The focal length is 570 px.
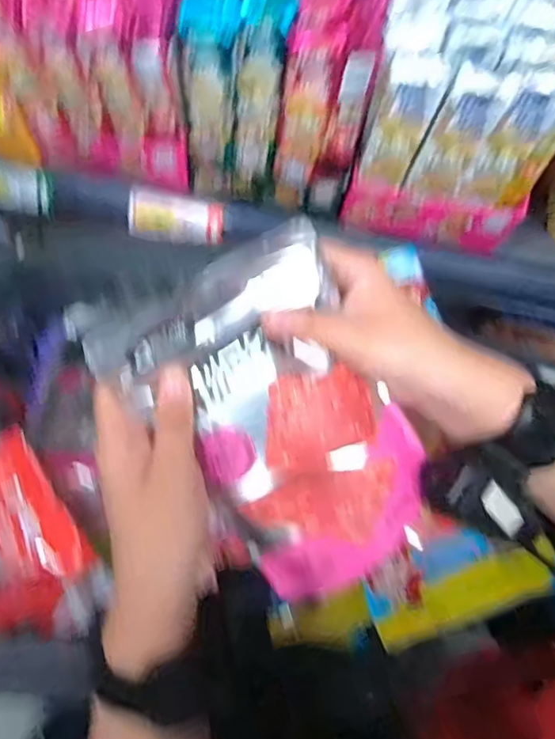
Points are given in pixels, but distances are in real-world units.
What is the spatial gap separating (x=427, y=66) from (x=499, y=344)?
0.559m

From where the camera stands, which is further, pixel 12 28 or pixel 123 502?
pixel 12 28

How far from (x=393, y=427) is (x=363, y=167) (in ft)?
0.791

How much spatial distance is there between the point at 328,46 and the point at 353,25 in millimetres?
23

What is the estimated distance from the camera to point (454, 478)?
0.347 m

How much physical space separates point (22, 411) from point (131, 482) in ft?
1.251

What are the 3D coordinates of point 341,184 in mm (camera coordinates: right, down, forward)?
(58, -173, 510)

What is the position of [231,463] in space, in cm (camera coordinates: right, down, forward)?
(-2.7, 4.8, 32.9)

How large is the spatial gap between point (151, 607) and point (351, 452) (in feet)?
0.424

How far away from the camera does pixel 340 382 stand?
0.332 metres

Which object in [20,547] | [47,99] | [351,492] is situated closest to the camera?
[351,492]

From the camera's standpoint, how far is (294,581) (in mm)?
349

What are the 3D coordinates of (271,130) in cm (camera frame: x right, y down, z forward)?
(-0.5, -21.0, 46.6)

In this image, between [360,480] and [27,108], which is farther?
[27,108]

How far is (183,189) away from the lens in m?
0.550

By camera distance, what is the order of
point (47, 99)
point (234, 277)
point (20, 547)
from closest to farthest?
1. point (234, 277)
2. point (47, 99)
3. point (20, 547)

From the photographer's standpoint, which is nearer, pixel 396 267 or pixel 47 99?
pixel 47 99

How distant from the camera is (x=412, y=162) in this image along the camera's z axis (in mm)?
459

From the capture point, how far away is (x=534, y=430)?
1.148ft

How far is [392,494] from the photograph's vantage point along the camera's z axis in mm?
344

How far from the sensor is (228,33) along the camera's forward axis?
0.375 metres

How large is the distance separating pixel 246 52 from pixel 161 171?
0.508 feet

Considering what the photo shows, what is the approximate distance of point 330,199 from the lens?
522mm
